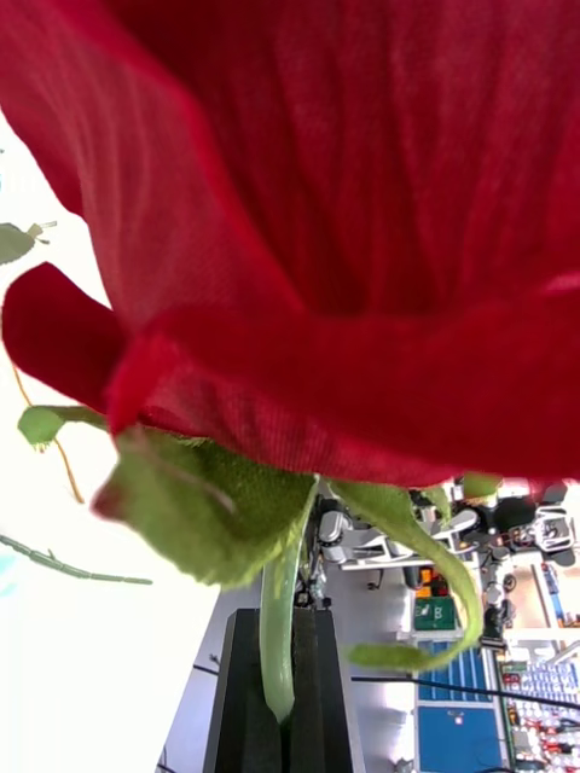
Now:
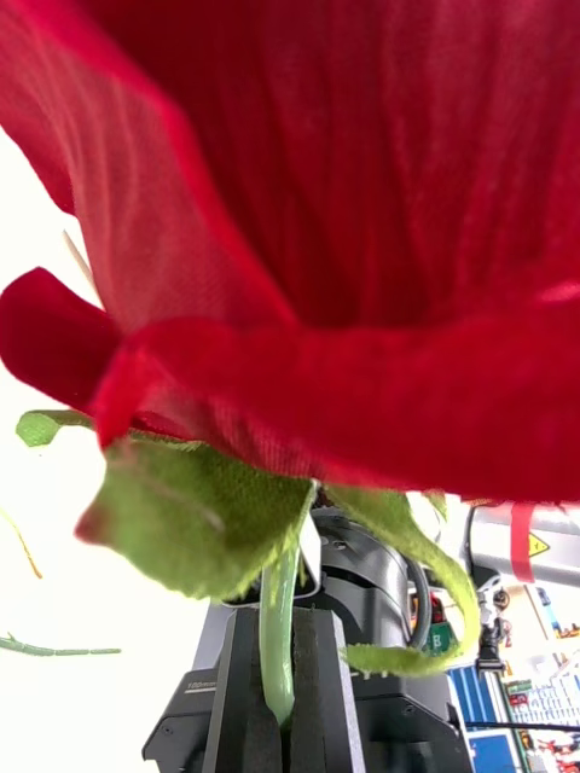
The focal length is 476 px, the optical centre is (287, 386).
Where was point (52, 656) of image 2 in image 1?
[88, 579]
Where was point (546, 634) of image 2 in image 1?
[549, 621]
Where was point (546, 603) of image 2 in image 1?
[553, 592]
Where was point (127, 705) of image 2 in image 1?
[154, 635]
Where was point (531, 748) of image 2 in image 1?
[517, 724]
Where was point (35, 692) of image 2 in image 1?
[71, 610]
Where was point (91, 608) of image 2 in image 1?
[126, 538]
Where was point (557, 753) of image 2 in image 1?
[542, 732]
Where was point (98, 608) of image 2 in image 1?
[133, 539]
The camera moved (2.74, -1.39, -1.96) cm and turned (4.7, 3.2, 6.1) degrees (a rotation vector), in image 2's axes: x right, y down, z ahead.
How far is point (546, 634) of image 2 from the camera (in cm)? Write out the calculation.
Match in image 1: (549, 621)
Lens distortion: small
Without the rotation = (549, 621) rotated by (-4.7, -3.2, -6.1) degrees = (551, 635)
Parallax in x = 551 − 546 = 5 px, too small to triangulate
Depth by eye ≈ 394.4 cm
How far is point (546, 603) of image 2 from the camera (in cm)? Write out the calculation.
Match in image 1: (553, 592)
Lens distortion: small
Without the rotation = (553, 592) rotated by (-4.7, -3.2, -6.1) degrees = (550, 604)
Parallax in x = 550 − 546 = 4 px, too small to triangulate
Depth by eye ≈ 404.4 cm
